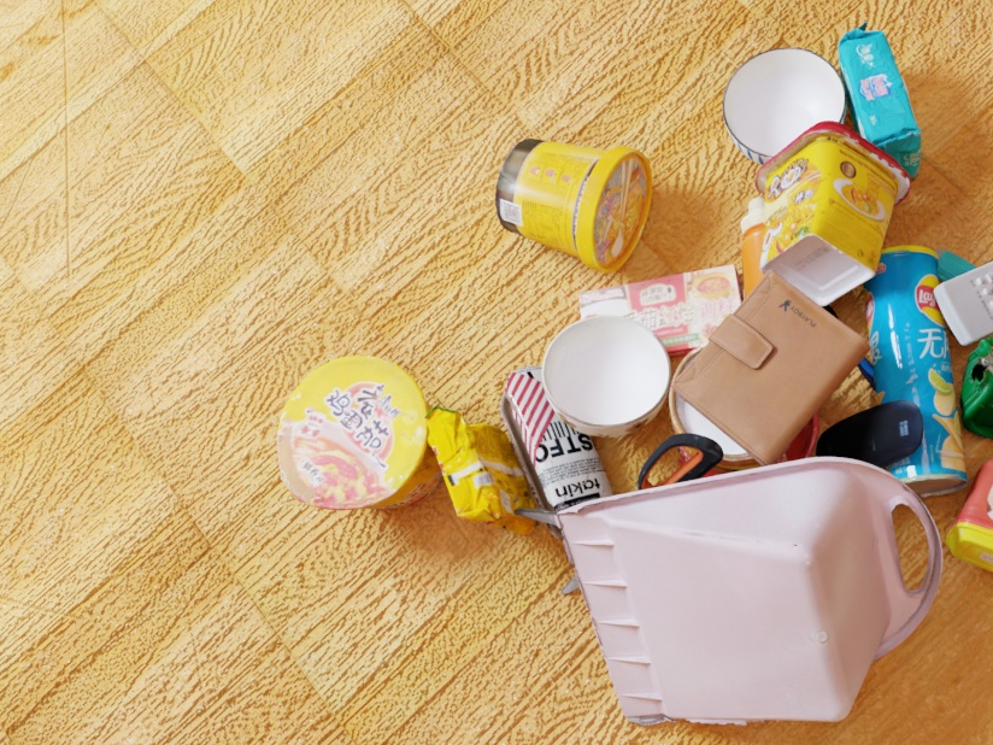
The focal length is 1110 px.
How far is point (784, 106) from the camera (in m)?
1.030
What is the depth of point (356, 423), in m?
0.948
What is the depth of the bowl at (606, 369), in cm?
98.6
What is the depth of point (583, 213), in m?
0.991
